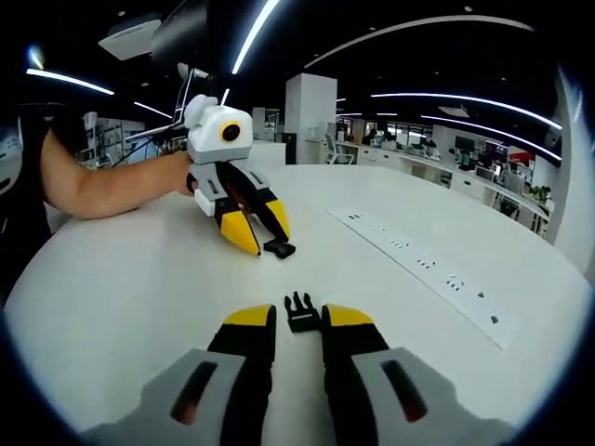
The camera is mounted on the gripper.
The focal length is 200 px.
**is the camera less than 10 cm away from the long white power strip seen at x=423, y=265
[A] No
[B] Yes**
[A] No

